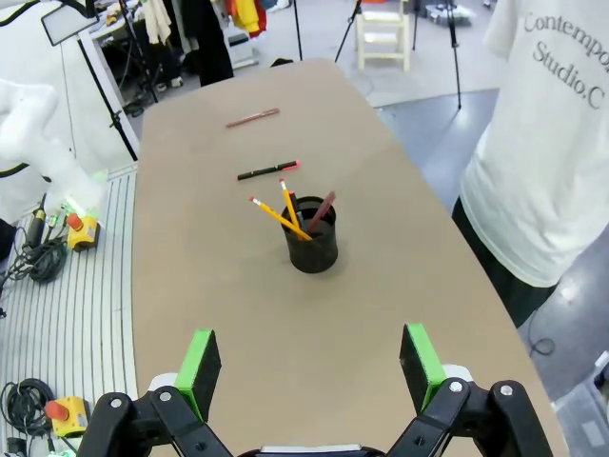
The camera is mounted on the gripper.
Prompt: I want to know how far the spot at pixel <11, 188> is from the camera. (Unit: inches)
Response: Close to 58.0 in.

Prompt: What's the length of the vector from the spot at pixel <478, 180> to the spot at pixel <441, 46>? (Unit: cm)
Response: The distance is about 299.4 cm.

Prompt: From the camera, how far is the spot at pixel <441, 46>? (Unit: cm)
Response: 286.7 cm from the camera.

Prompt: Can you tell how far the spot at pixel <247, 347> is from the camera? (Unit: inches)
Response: Roughly 19.9 in.

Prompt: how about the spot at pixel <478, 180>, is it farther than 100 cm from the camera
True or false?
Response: false

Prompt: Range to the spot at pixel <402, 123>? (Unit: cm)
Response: Somewhere near 221.1 cm.

